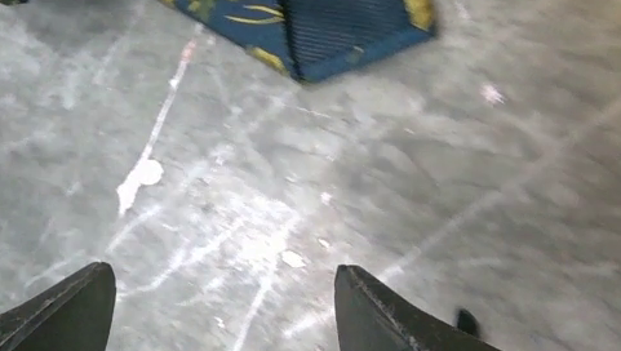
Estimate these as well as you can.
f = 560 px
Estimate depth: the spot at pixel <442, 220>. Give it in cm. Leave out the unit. 20.4
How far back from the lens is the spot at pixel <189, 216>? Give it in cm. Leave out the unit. 24.4
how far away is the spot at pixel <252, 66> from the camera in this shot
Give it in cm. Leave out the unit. 22.9
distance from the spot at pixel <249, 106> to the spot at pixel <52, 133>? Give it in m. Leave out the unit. 0.114
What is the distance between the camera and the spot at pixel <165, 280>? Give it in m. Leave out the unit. 0.250
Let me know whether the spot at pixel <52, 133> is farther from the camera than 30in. nope
